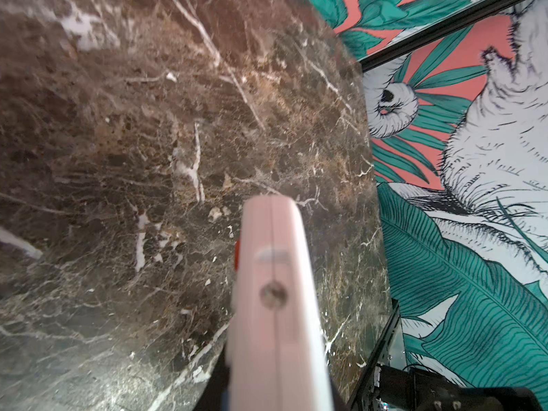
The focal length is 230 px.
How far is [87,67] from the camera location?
0.497ft

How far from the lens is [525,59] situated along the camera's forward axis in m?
0.558

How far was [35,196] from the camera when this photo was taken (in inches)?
5.01

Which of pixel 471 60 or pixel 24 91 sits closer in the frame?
pixel 24 91

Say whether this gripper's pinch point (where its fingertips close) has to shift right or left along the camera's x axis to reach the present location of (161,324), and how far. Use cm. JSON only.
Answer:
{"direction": "left", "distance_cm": 8.3}

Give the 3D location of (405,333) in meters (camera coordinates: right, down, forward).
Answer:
(0.417, 0.379, 0.754)

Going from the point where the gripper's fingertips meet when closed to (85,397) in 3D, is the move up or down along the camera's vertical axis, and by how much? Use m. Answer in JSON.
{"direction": "down", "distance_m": 0.060}

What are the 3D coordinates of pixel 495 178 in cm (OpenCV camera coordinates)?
(56.8, -6.6, 60.4)

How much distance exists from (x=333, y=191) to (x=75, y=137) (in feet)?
1.299

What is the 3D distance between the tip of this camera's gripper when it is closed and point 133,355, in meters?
0.125

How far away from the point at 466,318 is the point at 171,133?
0.853 metres

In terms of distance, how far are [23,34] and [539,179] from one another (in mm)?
888

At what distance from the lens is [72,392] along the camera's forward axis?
13.4 centimetres

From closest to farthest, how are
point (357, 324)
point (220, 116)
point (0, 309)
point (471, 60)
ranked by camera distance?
point (0, 309) < point (220, 116) < point (357, 324) < point (471, 60)

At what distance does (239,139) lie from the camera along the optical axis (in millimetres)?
261

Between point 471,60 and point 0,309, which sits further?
point 471,60

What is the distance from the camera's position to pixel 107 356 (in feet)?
0.488

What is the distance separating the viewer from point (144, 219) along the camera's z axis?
173 mm

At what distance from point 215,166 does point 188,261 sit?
8.9cm

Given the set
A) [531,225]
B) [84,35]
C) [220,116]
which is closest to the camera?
[84,35]

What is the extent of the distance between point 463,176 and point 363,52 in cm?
44.6

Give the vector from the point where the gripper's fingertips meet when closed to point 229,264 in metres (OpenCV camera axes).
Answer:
(-0.043, 0.007, 0.139)

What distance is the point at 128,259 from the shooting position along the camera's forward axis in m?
0.163

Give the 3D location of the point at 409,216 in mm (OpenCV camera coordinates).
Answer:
(418, 29, 727)

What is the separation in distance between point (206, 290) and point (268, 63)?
11.29 inches

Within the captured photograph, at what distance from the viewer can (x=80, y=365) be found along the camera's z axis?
13.8 cm
